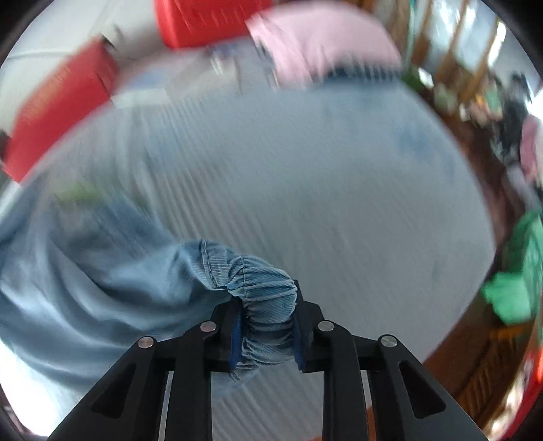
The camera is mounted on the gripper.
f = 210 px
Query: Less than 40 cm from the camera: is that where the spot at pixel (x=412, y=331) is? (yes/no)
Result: yes
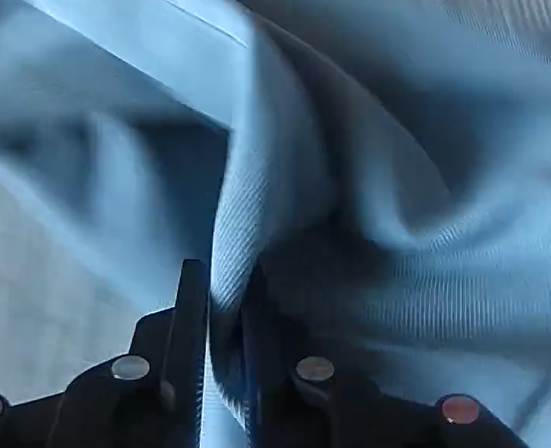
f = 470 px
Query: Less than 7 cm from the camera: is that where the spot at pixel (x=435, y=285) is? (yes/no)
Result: no
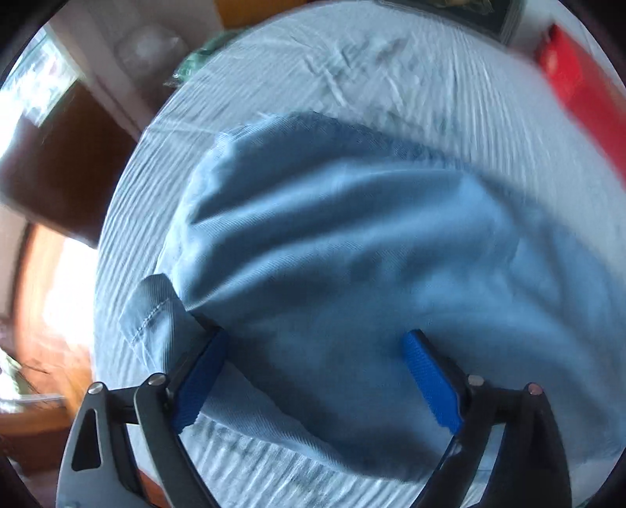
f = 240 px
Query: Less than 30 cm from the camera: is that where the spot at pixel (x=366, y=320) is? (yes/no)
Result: yes
